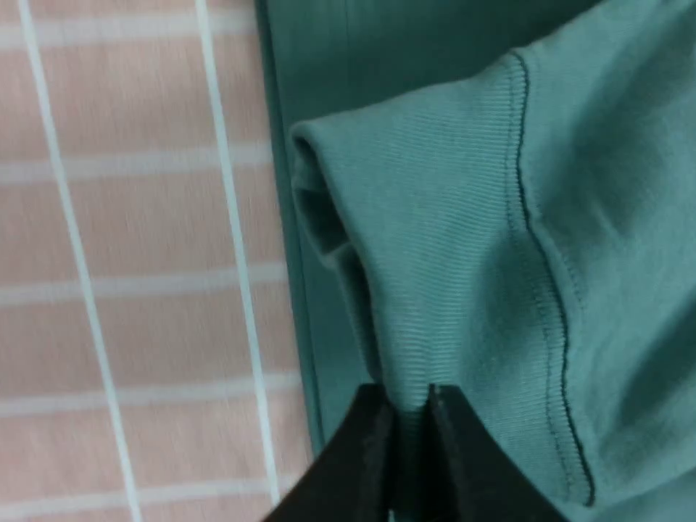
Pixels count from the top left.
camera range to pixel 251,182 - 198 mm.
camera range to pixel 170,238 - 202 mm.
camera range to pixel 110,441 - 219 mm.
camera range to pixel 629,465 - 184 mm.
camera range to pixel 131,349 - 211 mm.
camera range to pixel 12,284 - 205 mm.
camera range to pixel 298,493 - 81 mm.
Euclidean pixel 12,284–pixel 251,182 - 78 mm.
